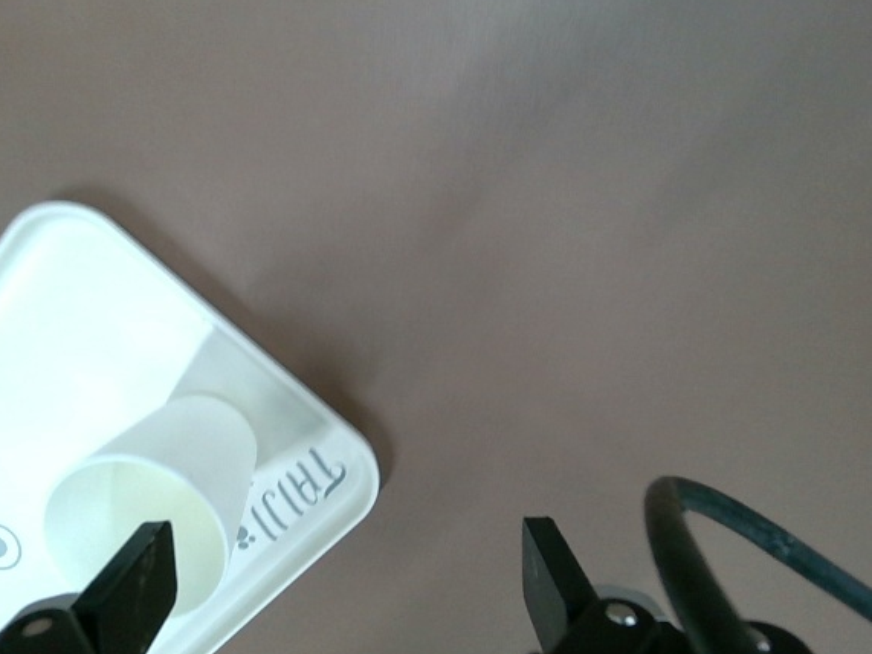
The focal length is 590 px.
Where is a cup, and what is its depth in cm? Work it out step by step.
Pixel: (180, 466)
Opposite edges: (66, 474), (240, 516)
Apparent size = √((240 - 66)² + (516 - 474)²) = 179 px
True size ≈ 6.8 cm
Depth = focal length · true size / apparent size = 590 · 6.8 / 179 = 22.4 cm
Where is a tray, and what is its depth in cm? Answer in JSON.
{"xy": [72, 333], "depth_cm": 29.4}
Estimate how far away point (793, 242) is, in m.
0.26
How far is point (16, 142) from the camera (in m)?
0.27
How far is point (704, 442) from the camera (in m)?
0.29
